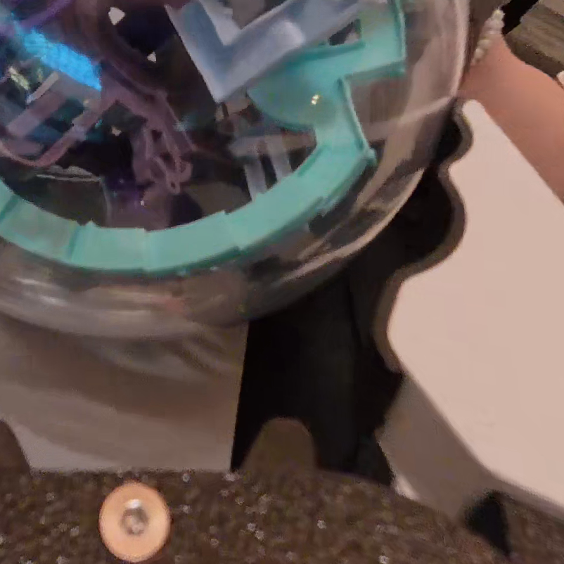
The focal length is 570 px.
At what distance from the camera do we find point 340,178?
0.368 ft

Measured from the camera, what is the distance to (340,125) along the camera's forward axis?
0.107 metres

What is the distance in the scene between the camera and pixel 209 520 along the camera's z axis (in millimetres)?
57

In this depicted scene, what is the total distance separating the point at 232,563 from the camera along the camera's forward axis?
0.056 meters

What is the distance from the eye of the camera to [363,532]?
0.198 feet

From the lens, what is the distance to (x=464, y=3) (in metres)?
0.110

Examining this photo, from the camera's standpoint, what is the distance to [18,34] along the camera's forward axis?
0.277 feet
